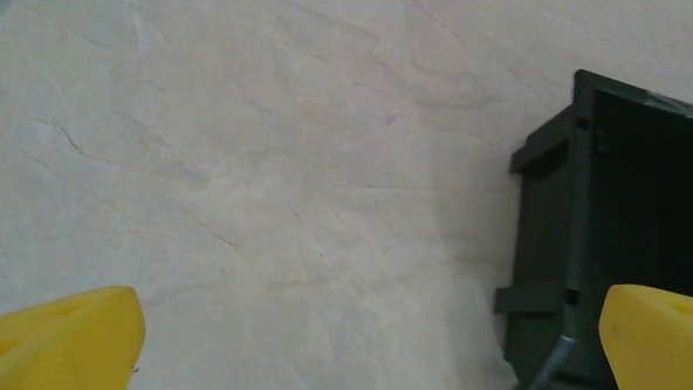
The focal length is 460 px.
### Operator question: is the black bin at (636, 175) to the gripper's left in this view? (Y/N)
N

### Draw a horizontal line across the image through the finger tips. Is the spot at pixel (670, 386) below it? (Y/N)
Y

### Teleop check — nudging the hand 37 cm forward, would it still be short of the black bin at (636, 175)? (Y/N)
N

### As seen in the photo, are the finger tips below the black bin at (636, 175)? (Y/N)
Y

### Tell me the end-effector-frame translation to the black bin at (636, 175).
19.1 cm right; 9.5 cm down; 21.1 cm forward

